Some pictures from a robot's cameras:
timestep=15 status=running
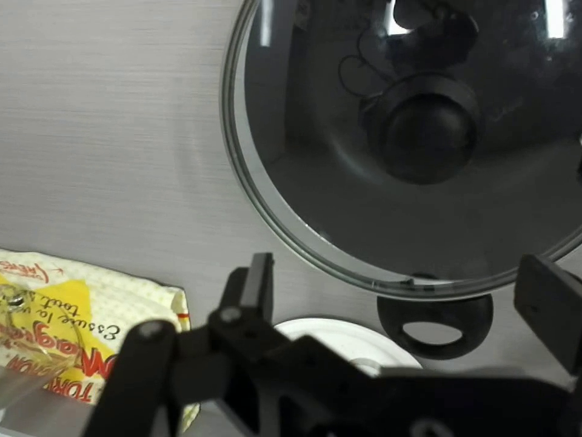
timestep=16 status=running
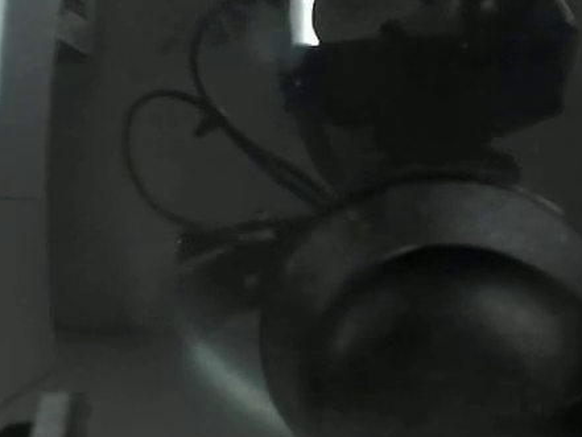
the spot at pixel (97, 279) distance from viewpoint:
0.32 m
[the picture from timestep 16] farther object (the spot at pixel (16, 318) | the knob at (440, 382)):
The spot at pixel (16, 318)
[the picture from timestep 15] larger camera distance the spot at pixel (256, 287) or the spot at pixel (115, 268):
The spot at pixel (115, 268)
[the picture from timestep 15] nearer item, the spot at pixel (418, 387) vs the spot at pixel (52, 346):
The spot at pixel (418, 387)
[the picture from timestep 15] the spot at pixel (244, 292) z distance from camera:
0.13 m
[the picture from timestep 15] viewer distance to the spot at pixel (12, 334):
0.72 m
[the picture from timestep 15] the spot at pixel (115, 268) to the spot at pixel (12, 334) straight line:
0.27 m
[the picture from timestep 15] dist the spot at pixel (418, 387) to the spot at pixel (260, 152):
0.24 m
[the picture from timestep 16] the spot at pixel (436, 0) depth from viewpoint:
0.29 m
